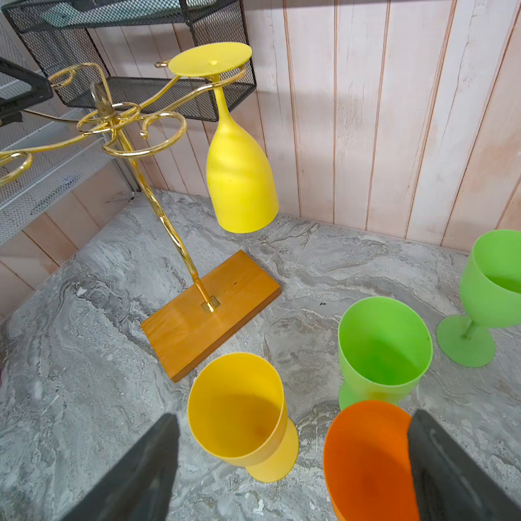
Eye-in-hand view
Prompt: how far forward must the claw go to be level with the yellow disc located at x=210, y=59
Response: About 24.8 cm, forward only.

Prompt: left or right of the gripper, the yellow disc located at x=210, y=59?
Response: For the yellow disc located at x=210, y=59, it's left.

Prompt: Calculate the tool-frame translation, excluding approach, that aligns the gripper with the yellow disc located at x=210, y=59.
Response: It's 7.5 cm left and 12.0 cm up in the gripper's frame.

